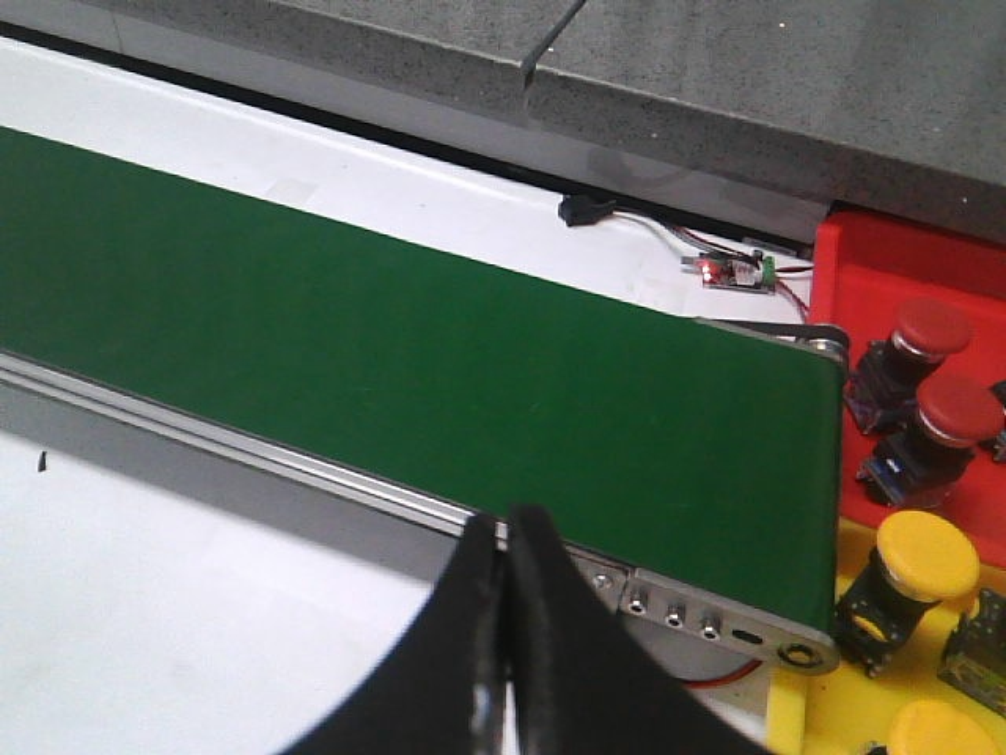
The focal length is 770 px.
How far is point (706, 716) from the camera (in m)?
0.064
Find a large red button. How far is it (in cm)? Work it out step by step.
Position in the image: (931, 326)
Edges: (895, 326), (970, 326)
Size in pixels = 970 - 895 = 75 px
Real size ≈ 3.6 cm
Distance = focal length × real size / size in pixels = 770 × 3.6 / 75 = 37.0 cm
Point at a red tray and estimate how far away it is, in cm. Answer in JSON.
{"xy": [874, 260], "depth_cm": 53.0}
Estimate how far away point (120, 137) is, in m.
0.600
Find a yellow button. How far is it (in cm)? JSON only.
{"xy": [928, 554], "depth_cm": 30.4}
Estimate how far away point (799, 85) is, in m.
0.530
